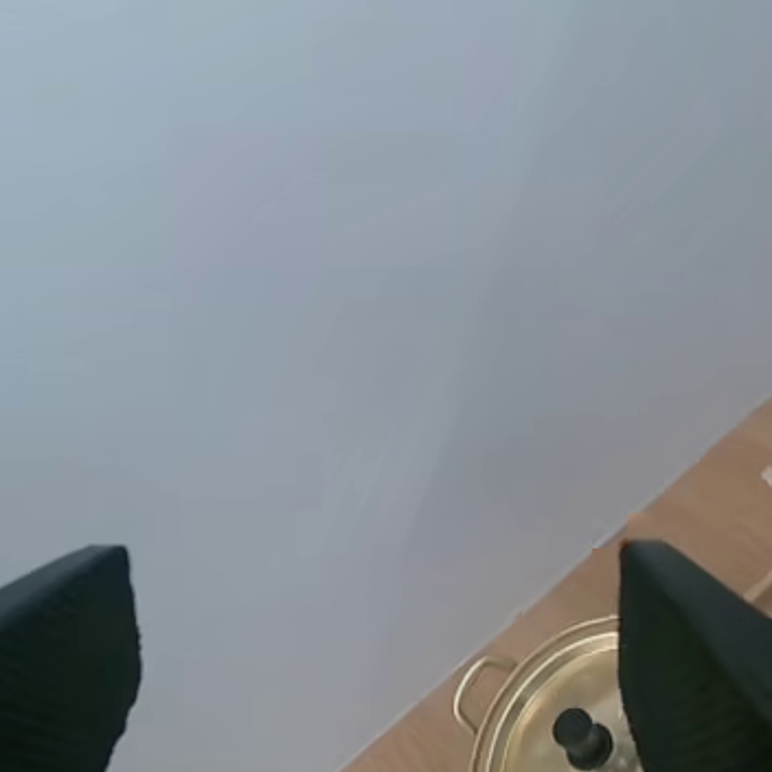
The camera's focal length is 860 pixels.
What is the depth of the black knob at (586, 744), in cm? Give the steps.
Actual size ≈ 3.4 cm
Opposite edges: (558, 716), (604, 762)
Size in the image = √((604 − 558)² + (762 − 716)²) = 65 px
Distance = focal length × actual size / size in the image = 860 × 3.4 / 65 = 45.0 cm
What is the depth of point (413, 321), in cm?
56.1
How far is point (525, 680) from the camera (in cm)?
53.8
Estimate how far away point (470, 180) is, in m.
0.546
